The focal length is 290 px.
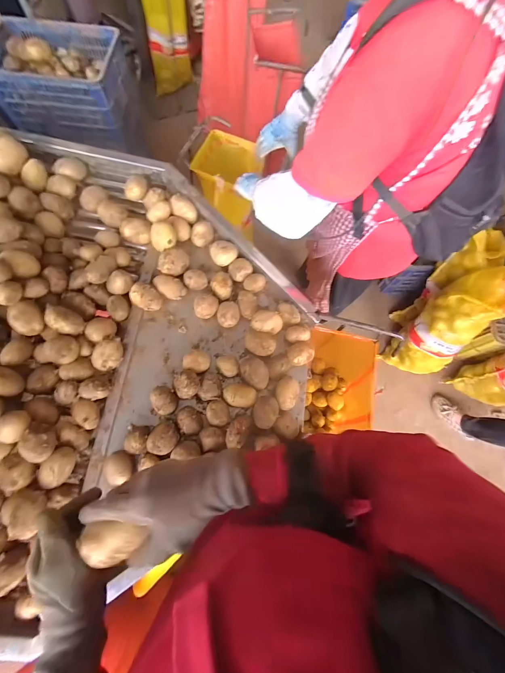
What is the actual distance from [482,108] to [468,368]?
138.1cm

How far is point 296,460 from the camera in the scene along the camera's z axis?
12.62 inches

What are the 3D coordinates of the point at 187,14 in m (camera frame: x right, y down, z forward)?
(-0.401, -1.978, 1.752)

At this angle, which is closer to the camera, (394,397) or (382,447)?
(382,447)

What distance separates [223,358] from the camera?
0.642m

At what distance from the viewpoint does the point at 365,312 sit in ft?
5.084

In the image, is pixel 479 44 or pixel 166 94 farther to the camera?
pixel 166 94

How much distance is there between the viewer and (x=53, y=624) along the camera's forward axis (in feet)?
0.922

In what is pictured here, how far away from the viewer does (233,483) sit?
313 millimetres

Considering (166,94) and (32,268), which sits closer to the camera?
(32,268)

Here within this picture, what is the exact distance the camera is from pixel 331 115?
428 mm

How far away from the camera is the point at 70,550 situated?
0.306 m

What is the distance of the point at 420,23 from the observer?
0.333 metres

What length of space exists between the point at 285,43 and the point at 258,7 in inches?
11.14

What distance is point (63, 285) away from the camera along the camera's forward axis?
1.983 feet

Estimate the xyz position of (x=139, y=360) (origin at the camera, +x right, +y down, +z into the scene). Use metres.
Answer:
(-0.251, 0.054, 0.637)

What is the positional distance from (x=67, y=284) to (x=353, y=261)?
2.325ft

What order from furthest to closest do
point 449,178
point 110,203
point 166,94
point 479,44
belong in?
point 166,94, point 110,203, point 449,178, point 479,44

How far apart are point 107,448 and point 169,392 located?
167mm

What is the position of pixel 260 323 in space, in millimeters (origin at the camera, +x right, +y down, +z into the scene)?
(19, -29, 652)

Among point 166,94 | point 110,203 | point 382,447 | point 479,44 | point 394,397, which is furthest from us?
point 166,94

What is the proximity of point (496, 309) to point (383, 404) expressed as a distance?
684 millimetres

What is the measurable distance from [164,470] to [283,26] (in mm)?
1593
